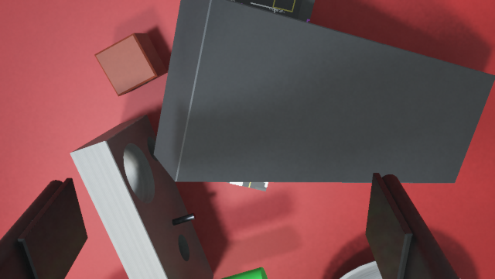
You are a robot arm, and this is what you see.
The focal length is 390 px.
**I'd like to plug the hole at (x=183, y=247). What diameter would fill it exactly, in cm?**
1.9

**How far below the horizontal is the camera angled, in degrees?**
75

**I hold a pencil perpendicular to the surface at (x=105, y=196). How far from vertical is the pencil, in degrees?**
0

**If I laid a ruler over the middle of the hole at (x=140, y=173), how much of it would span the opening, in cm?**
3.9

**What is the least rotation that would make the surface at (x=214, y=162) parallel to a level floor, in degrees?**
32

